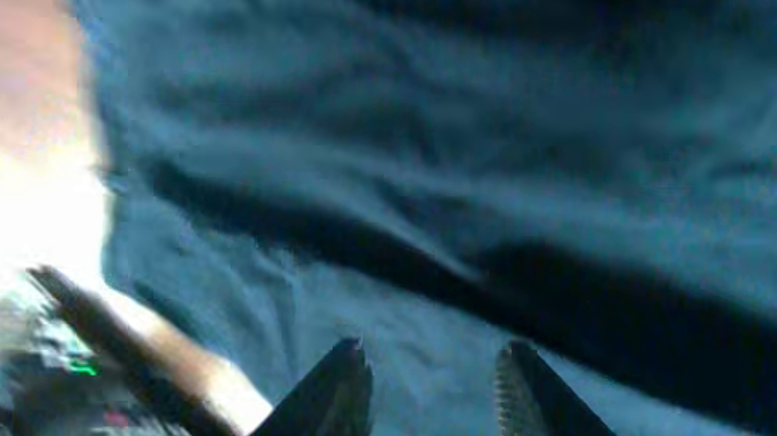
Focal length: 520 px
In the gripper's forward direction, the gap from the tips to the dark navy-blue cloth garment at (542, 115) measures 0.086 meters.
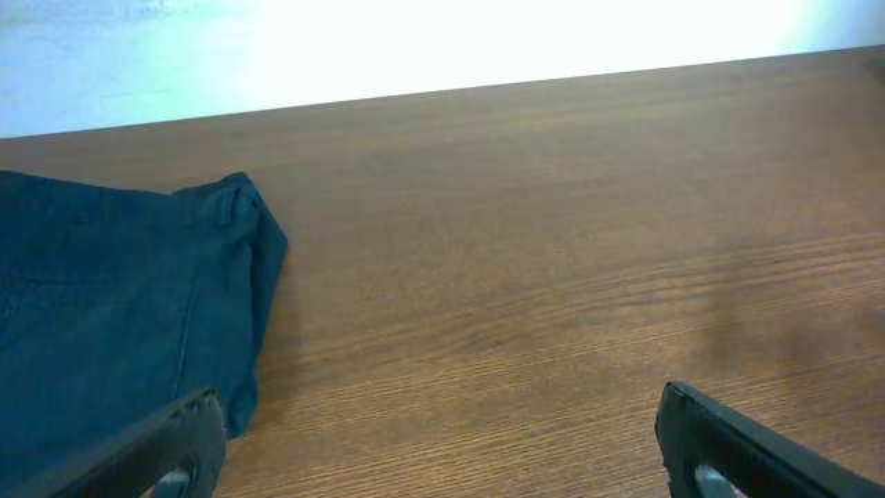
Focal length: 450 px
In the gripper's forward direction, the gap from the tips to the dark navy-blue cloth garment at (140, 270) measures 0.182 meters.
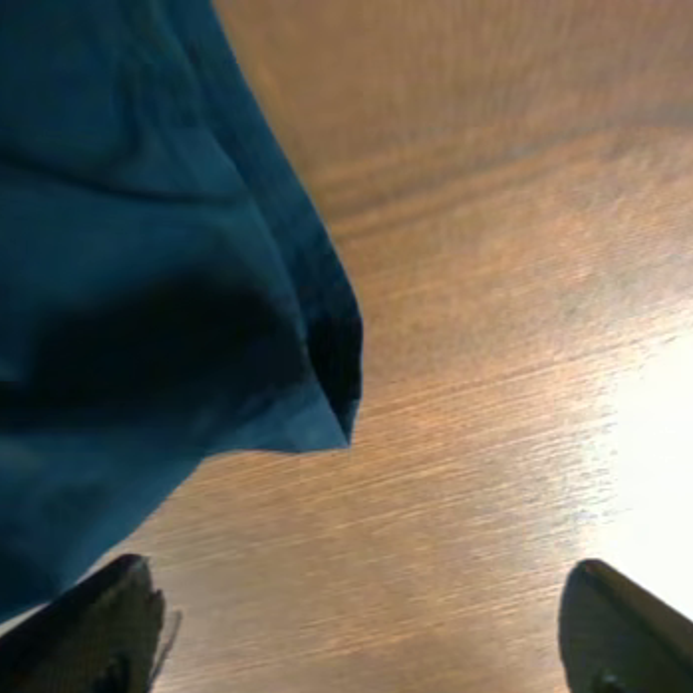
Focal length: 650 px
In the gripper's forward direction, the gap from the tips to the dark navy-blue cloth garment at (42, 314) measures 0.172 meters.
